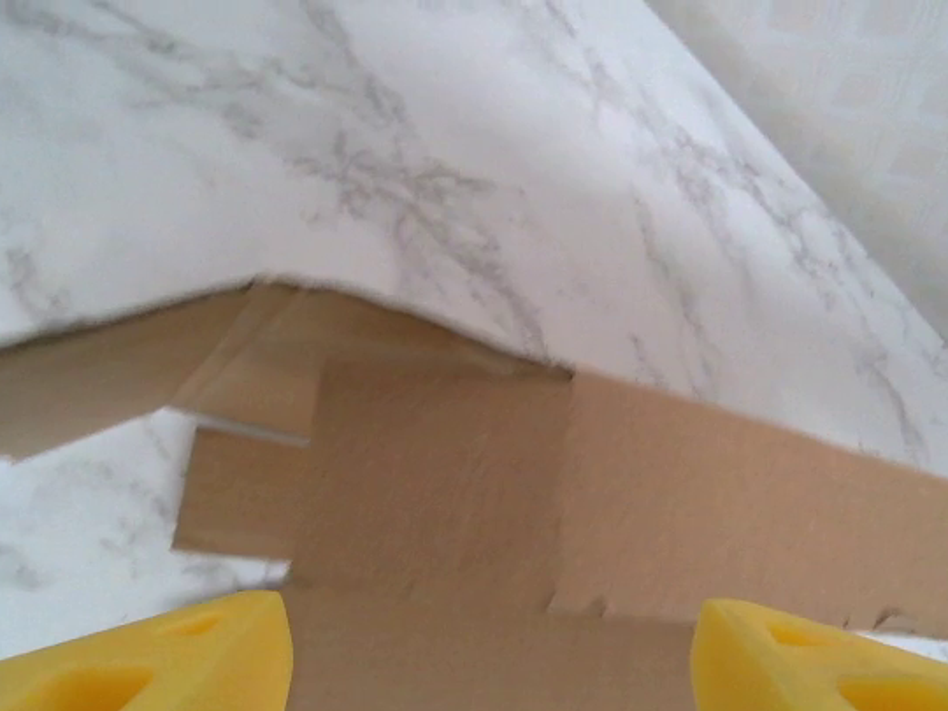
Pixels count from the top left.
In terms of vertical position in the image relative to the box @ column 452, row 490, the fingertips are further down.
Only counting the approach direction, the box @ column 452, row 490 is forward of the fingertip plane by 4.3 cm.
